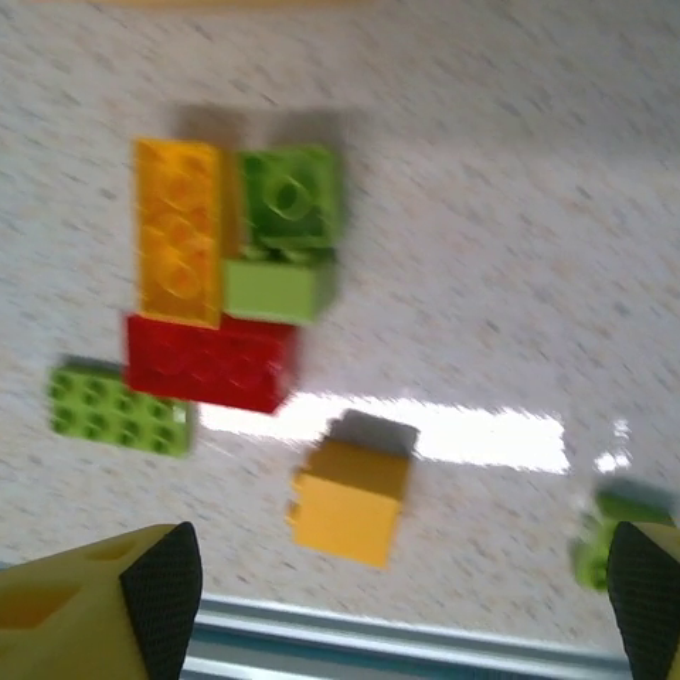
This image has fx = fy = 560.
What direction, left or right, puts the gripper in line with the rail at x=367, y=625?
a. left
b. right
a.
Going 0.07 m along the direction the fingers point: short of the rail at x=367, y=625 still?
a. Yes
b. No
a.
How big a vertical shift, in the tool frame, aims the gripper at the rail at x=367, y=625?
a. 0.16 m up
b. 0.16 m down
b.
